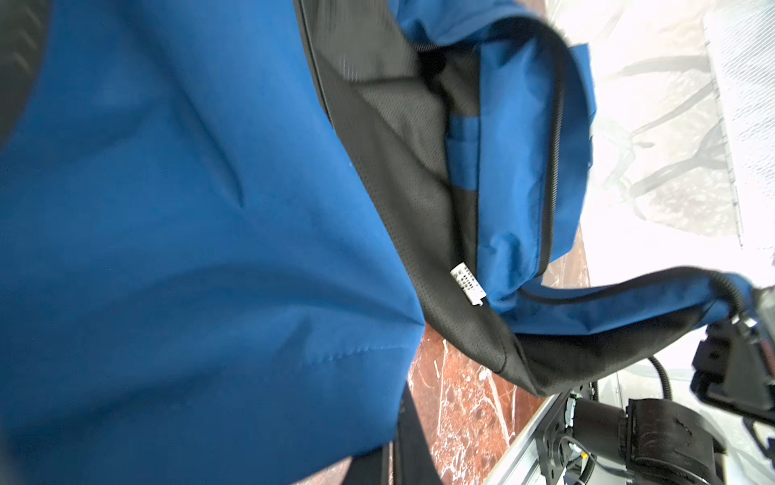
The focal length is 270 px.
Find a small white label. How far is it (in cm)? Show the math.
Position in the image: (461, 273)
Opposite edges: (456, 266), (482, 303)
Size in pixels = √((482 - 456)² + (303 - 266)²) = 45 px
Physical size ≈ 3.7 cm
Depth = focal length · physical size / size in pixels = 270 · 3.7 / 45 = 22.2 cm
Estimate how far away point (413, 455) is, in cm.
6.6
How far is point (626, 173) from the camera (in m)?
0.566
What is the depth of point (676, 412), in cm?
31.4
